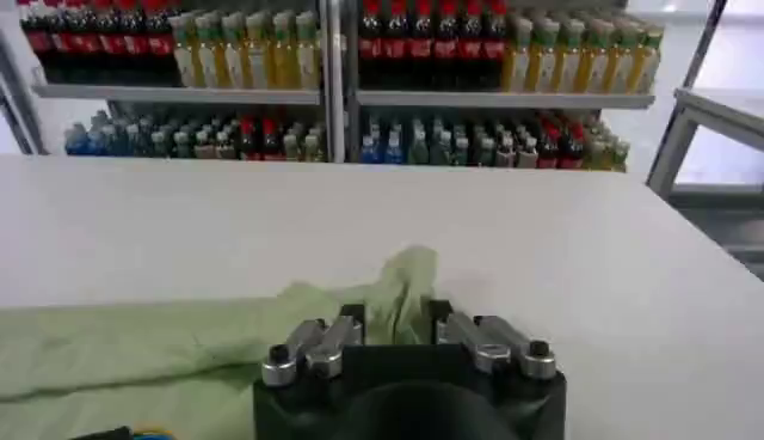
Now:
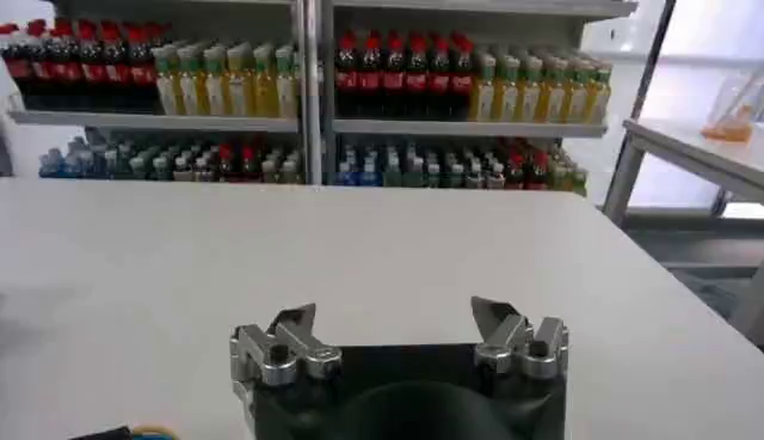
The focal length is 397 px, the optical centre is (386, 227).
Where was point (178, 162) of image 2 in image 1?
[199, 136]
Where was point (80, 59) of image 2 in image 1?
[98, 29]
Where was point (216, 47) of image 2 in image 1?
[235, 14]
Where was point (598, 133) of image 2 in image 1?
[644, 104]
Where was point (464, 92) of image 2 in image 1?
[497, 60]
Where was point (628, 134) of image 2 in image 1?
[679, 105]
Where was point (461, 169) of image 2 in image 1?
[491, 143]
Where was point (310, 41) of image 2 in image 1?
[333, 5]
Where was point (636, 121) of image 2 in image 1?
[691, 90]
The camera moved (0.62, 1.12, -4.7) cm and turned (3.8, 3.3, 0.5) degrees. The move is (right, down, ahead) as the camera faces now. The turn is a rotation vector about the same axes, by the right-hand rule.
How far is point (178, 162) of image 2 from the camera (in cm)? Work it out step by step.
Match in image 1: (199, 136)
Lens distortion: small
Without the rotation = (199, 136) rotated by (-3.8, -3.3, -0.5) degrees = (172, 163)
Disparity in x = 172 − 178 = -6 px, too small to triangulate
Depth by eye ≈ 129.8 cm
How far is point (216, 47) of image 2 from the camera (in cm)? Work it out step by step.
Match in image 1: (235, 14)
Lens distortion: small
Without the rotation = (235, 14) rotated by (-3.8, -3.3, -0.5) degrees = (212, 44)
Disparity in x = 212 − 216 = -4 px, too small to triangulate
Depth by eye ≈ 122.4 cm
